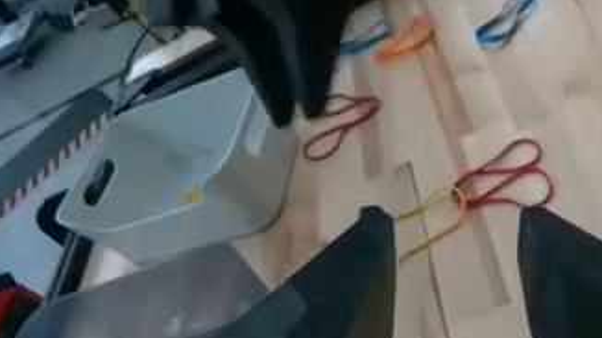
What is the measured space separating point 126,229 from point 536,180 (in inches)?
13.78

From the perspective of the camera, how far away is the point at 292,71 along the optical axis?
1.032ft

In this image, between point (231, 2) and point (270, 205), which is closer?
point (231, 2)

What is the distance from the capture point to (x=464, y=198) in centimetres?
42.5

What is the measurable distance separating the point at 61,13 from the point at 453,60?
15.415 feet

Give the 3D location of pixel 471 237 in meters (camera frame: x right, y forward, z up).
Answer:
(0.118, 0.401, -0.047)

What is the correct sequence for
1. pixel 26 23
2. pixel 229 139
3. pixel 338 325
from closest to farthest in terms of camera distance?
pixel 338 325 < pixel 229 139 < pixel 26 23

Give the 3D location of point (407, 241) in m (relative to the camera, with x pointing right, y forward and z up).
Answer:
(0.078, 0.434, -0.052)

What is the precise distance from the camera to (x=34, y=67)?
175.79 inches

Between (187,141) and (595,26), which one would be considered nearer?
(595,26)

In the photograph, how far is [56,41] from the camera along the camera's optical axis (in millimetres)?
4630

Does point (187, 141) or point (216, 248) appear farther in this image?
point (187, 141)

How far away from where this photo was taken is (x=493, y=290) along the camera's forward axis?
367 millimetres

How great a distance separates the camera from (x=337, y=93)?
60.6 centimetres

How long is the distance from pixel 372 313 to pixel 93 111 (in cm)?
349.2

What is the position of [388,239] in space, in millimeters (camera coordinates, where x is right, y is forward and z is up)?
(14, 92, -11)

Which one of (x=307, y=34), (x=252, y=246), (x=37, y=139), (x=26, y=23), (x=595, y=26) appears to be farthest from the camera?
(x=26, y=23)

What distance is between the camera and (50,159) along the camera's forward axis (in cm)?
324.5

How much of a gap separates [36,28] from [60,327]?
15.433 feet

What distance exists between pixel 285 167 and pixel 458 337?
0.243m

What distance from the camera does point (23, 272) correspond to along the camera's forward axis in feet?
8.642

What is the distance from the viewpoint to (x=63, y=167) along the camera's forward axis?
3110 millimetres

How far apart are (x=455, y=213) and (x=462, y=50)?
18.5 centimetres
